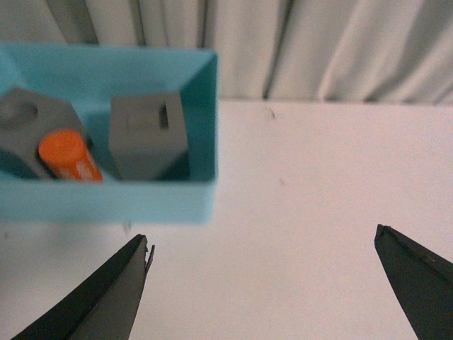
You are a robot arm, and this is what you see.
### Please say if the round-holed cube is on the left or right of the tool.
Left

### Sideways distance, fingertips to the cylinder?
Left 7.4 inches

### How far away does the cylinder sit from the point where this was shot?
Roughly 12.4 inches

